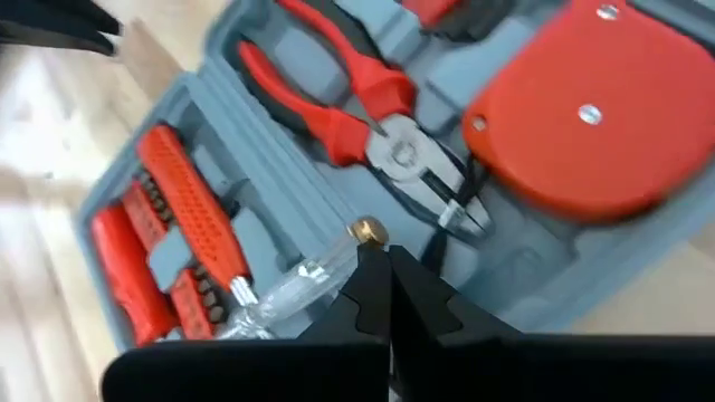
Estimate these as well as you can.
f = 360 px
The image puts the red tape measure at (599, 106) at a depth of 0.102 meters.
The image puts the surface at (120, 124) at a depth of 0.256 meters.
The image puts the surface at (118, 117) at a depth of 0.257 meters.
